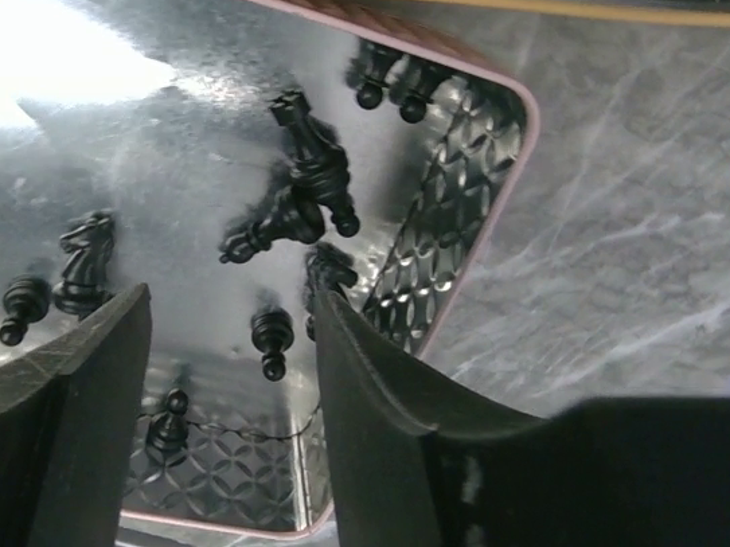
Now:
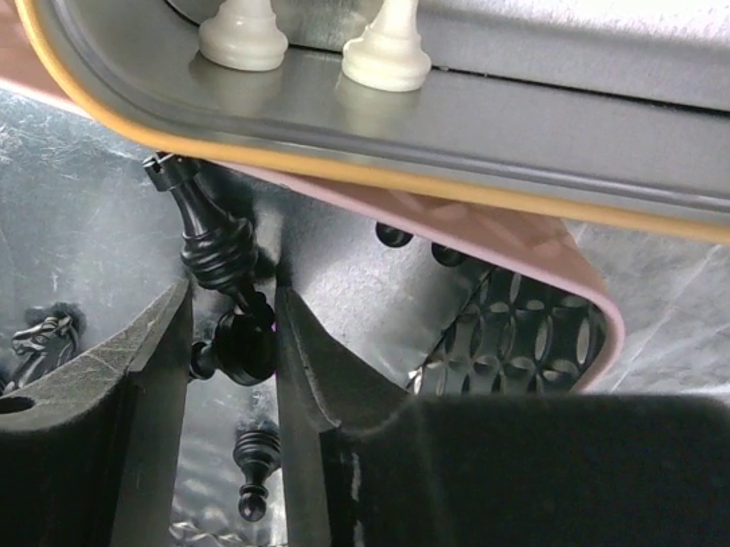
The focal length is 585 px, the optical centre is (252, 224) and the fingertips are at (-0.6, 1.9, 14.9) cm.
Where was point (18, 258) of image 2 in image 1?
[63, 166]
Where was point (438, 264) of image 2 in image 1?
[407, 123]
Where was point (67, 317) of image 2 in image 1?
[105, 218]
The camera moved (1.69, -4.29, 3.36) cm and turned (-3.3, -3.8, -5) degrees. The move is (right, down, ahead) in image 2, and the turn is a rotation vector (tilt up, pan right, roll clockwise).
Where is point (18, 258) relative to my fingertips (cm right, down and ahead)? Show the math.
Same point in image 1: (63, 166)
Lens distortion: small
Without the rotation = (63, 166) rotated by (3.3, 3.8, 5) degrees = (111, 119)
Shift in y = 119 - 258 = -139 px
Pixels from centre = 119 - 224 = -105 px
Depth = (focal length × move down - pixels from centre × move ahead) / shift = (585 × (-4.29) - (-105) × 3.36) / (-139) = (-2509.65 - (-352.8)) / (-139) = -2156.85 / (-139) = 15.5 cm
Right of the camera = (x - centre x) × depth / focal length = (18 - 252) × 15.5 / 585 = -6.2 cm
Down from the camera = (y - centre y) × depth / focal length = (258 - 224) × 15.5 / 585 = 0.9 cm
Offset = (right, down, depth) - fingertips = (-6.2, 0.9, 15.5) - (-0.6, 1.9, 14.9) = (-5.6, -1.0, 0.6) cm
Would the fingertips close on that exact spot? no
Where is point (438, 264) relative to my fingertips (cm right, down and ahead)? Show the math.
Same point in image 1: (407, 123)
Lens distortion: small
Without the rotation = (407, 123) rotated by (3.3, 3.8, 5) degrees = (461, 102)
Shift in y = 102 - 264 = -162 px
Pixels from centre = 102 - 224 = -122 px
Depth = (focal length × move down - pixels from centre × move ahead) / shift = (585 × (-4.29) - (-122) × 3.36) / (-162) = (-2509.65 - (-409.92)) / (-162) = -2099.73 / (-162) = 13.0 cm
Right of the camera = (x - centre x) × depth / focal length = (438 - 252) × 13.0 / 585 = 4.1 cm
Down from the camera = (y - centre y) × depth / focal length = (264 - 224) × 13.0 / 585 = 0.9 cm
Offset = (right, down, depth) - fingertips = (4.1, 0.9, 13.0) - (-0.6, 1.9, 14.9) = (4.7, -1.0, -1.9) cm
Would the fingertips close on that exact spot? no
